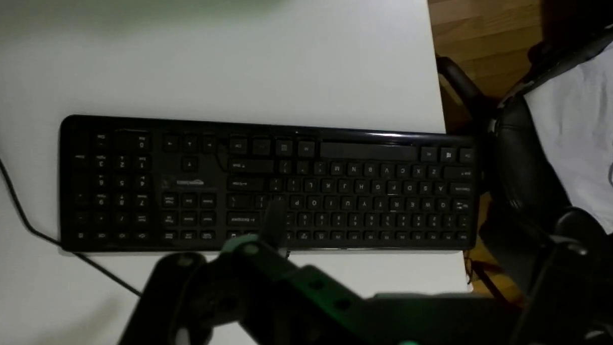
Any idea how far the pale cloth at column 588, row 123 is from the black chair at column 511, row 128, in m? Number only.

0.155

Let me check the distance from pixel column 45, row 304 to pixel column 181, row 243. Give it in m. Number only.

0.162

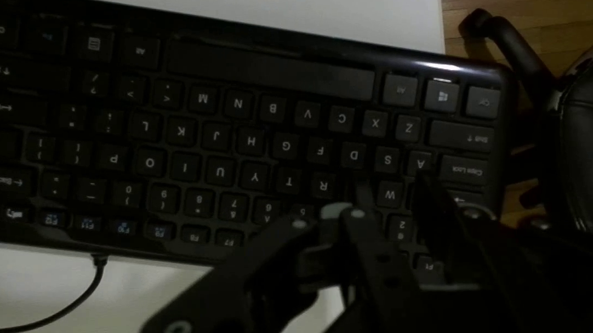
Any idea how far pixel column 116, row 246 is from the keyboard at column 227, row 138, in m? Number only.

0.085

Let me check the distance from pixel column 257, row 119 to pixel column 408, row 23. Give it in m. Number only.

0.102

